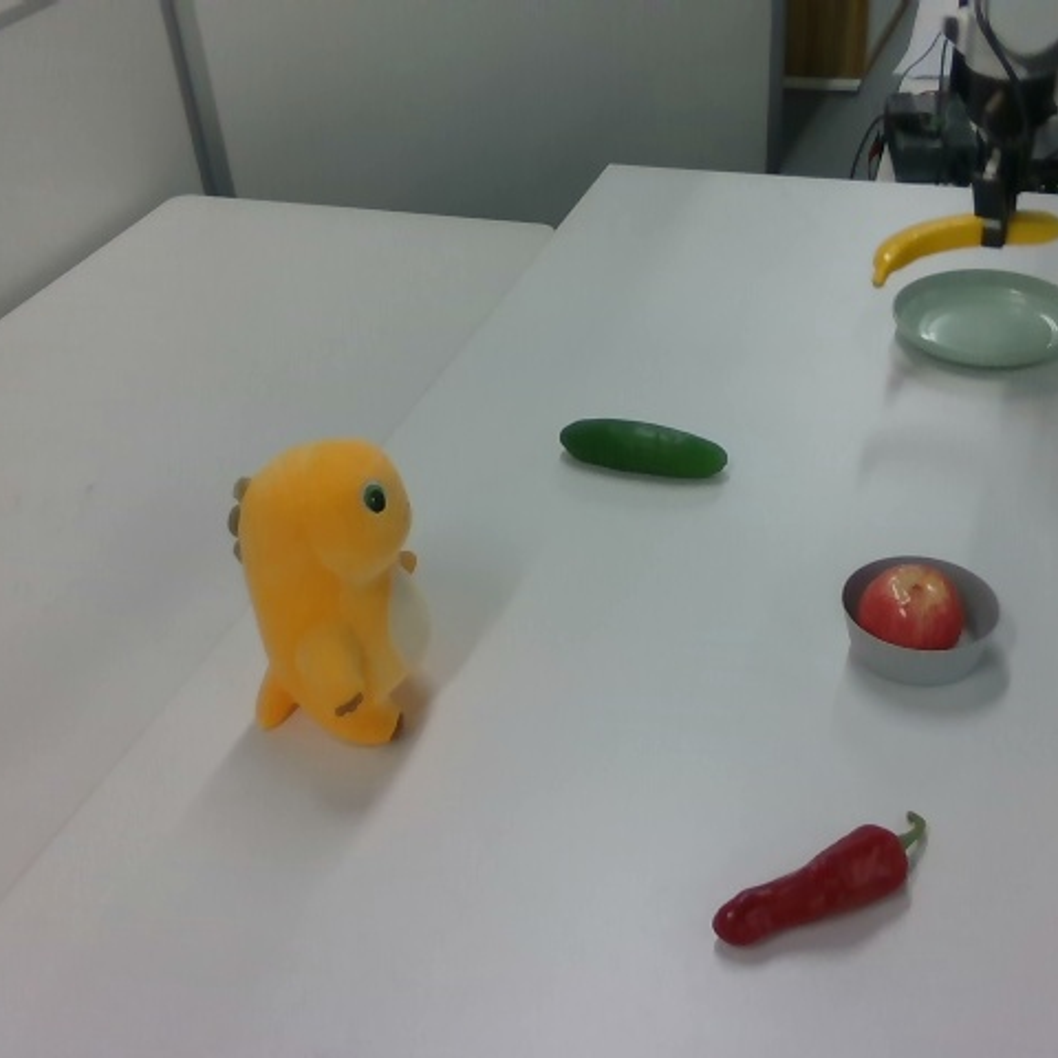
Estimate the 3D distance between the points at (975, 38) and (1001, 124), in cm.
8.3
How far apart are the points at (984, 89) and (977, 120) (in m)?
0.032
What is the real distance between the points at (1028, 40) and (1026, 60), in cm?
2.3
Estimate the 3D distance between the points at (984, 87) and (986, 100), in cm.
1.3
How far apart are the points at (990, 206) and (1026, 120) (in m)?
0.090
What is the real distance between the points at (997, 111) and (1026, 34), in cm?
17.8
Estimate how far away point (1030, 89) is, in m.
1.211
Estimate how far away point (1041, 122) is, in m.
1.237
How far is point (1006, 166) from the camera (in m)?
1.261
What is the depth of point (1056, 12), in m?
1.034
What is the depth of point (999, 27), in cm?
107.4
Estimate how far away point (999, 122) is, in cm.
123.7
